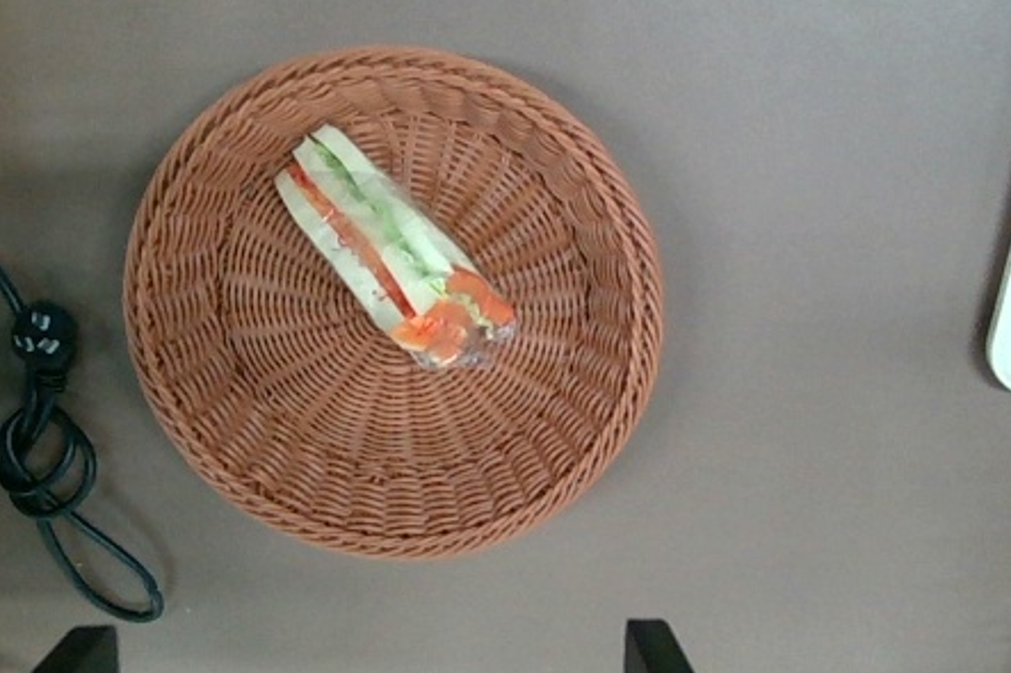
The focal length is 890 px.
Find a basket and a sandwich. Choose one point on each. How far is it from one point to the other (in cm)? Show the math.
Basket: at (254, 409), depth ≈ 52.9 cm
Sandwich: at (398, 252), depth ≈ 43.1 cm
Gap in the image plane ≈ 13.2 cm
Depth gap = 52.9 - 43.1 = 9.8 cm
Total distance = √(gap in the image plane² + depth gap²) = √(13.2² + 9.8²) = 16.4 cm
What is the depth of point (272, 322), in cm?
52.3
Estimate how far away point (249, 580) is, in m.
0.596
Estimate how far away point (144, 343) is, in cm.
48.3
